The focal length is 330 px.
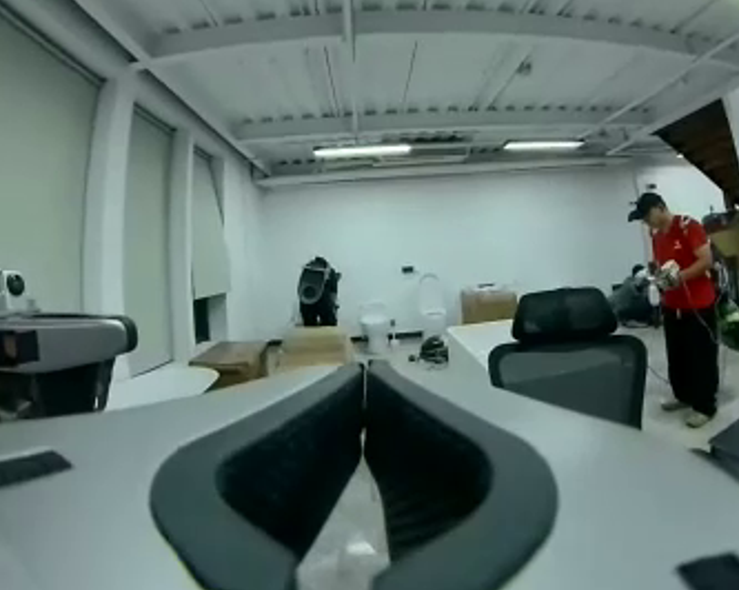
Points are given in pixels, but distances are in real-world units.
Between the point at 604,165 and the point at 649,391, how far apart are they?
12.741ft

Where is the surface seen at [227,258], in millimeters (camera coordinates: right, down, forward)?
(-1631, -368, 3703)

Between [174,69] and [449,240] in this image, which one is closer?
[174,69]

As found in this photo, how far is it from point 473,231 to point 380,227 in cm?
139.5

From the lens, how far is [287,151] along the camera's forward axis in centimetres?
427.5

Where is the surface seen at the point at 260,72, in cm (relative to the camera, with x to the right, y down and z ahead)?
(-95.4, -184.1, 233.9)

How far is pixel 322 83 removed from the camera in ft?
8.687

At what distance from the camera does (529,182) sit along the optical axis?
4.691 m

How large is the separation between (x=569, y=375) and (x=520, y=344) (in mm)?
198

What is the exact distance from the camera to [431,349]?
404.0 cm

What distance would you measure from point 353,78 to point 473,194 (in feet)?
9.845

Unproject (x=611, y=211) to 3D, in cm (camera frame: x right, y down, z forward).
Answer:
(397.3, -115.0, 467.2)

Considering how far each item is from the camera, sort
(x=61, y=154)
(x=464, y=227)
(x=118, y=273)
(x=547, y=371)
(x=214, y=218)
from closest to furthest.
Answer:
1. (x=547, y=371)
2. (x=61, y=154)
3. (x=118, y=273)
4. (x=214, y=218)
5. (x=464, y=227)

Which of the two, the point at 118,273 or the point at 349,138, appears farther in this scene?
the point at 349,138

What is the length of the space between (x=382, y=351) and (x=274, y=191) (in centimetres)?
281.5

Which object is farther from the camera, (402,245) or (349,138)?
(402,245)

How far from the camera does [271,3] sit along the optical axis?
60.31 inches

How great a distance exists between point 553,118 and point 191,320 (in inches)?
178.55

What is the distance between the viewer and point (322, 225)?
15.898ft

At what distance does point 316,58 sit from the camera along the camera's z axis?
2226 mm

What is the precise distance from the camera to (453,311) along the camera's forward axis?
195.18 inches

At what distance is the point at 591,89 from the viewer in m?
2.798

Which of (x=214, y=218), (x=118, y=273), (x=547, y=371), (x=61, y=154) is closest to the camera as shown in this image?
(x=547, y=371)
